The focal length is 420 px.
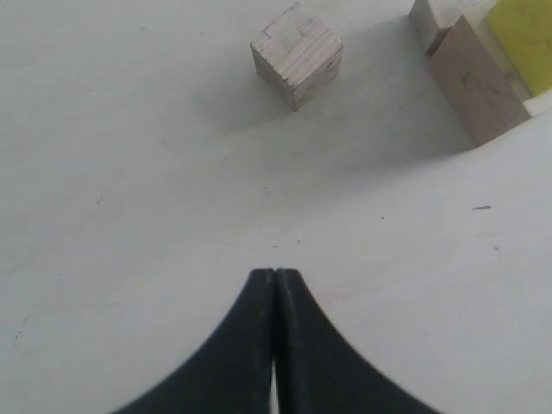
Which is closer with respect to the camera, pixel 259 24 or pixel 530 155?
pixel 530 155

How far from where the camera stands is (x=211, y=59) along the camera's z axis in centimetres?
36.6

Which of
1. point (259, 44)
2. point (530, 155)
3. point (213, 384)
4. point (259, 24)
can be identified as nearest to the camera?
point (213, 384)

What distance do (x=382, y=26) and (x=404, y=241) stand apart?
0.180 m

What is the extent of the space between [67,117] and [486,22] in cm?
32.9

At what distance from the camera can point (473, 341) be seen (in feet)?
1.051

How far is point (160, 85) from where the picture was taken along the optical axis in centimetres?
36.6

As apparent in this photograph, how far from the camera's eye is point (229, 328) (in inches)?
3.33

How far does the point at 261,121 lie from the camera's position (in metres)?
0.355

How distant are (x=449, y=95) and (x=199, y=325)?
269 mm

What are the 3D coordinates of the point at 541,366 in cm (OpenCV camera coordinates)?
(19.6, 13.1, 31.5)

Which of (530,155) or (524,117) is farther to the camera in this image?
(530,155)

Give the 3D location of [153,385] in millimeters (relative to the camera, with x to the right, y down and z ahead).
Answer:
(-93, 153, 331)

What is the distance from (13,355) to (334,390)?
367mm

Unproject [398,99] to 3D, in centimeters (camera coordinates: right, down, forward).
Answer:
(10.3, -7.3, 35.0)

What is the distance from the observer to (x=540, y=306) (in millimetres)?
321

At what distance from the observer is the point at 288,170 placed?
13.70 inches

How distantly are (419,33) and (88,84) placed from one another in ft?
0.931

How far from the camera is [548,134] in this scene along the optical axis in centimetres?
33.9

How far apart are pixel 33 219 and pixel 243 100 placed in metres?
0.201

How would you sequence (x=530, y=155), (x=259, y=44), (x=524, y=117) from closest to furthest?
1. (x=524, y=117)
2. (x=259, y=44)
3. (x=530, y=155)

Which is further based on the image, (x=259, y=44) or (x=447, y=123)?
(x=447, y=123)

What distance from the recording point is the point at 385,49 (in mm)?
357
